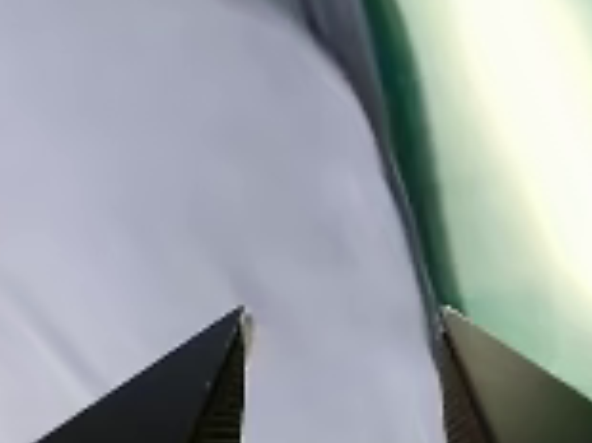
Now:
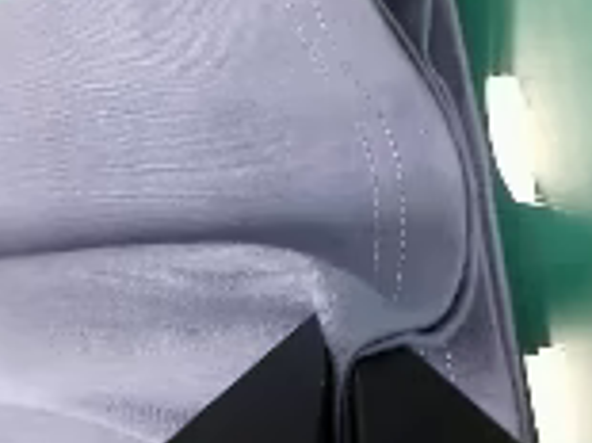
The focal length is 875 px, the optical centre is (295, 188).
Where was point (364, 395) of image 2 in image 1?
on the gripper
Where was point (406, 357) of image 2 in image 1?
on the gripper
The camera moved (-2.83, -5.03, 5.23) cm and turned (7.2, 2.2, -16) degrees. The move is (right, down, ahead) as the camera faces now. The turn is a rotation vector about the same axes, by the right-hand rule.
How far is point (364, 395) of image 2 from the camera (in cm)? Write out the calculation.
In image 1: it moves with the camera, so can't triangulate
Estimated depth ≈ 15.1 cm
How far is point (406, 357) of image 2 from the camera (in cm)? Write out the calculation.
In image 1: it moves with the camera, so can't triangulate
Estimated depth ≈ 16.6 cm
